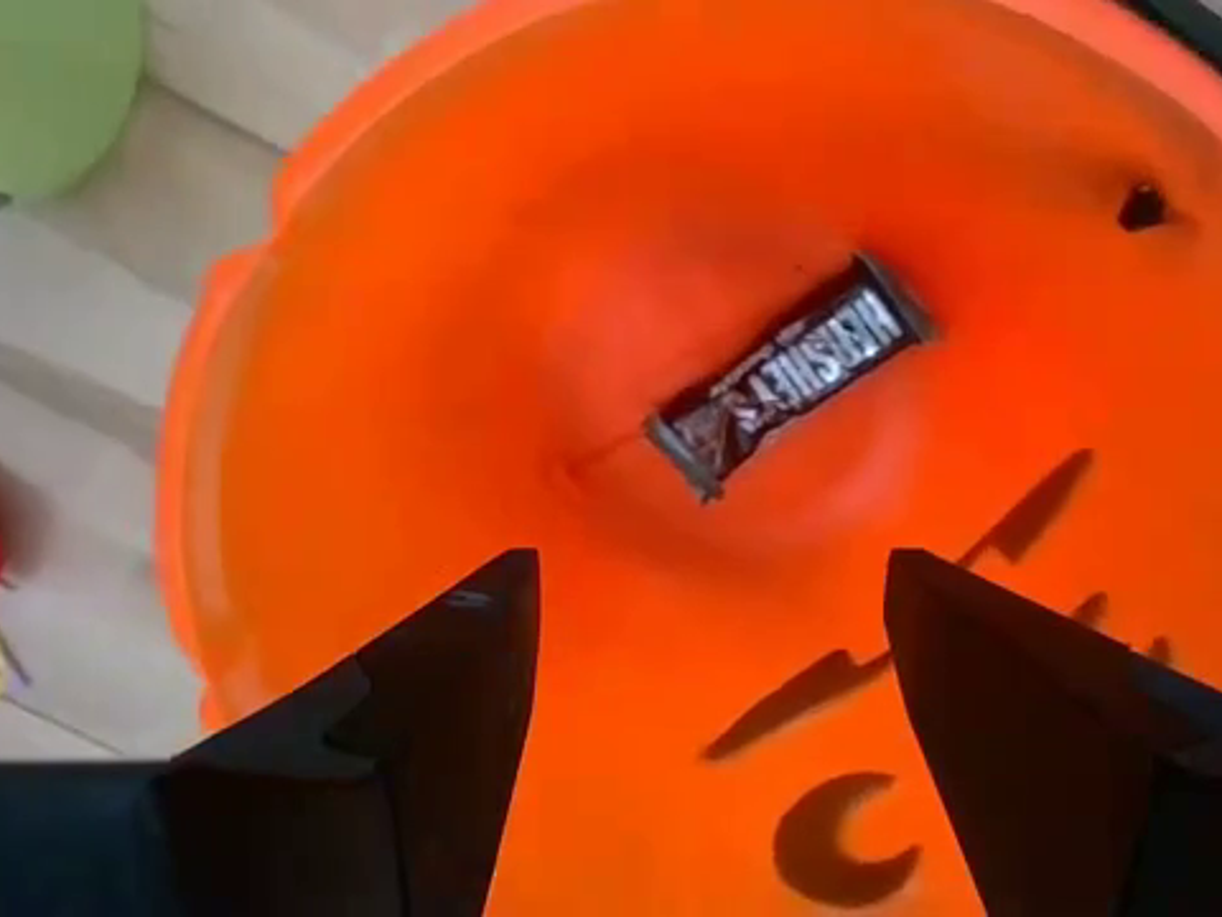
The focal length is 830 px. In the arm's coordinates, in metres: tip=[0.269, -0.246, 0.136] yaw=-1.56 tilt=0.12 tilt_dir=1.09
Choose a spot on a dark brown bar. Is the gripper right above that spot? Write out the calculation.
Dark brown bar: at (795, 375)
Spot straight below the gripper: (742, 381)
Error right in the picture ≈ 0.015 m
Error up in the picture ≈ 0.003 m
Picture right, in the arm's axes = (cos(yaw), sin(yaw)) = (cos(-1.56), sin(-1.56)) = (0.011, -1.000)
Picture up, in the arm's axes = (-sin(yaw), cos(yaw)) = (1.000, 0.011)
Move = error right × picture right + error up × picture up = 0.015 × (0.011, -1.000) + 0.003 × (1.000, 0.011) = (0.003, -0.015) m
New position = tip + move = (0.269, -0.246) + (0.003, -0.015) = (0.272, -0.261) m
Length of the move = √(0.003² + (-0.015)²) = 0.015 m
Lined up (within 0.02 m)? 0.015 < 0.02, so yes
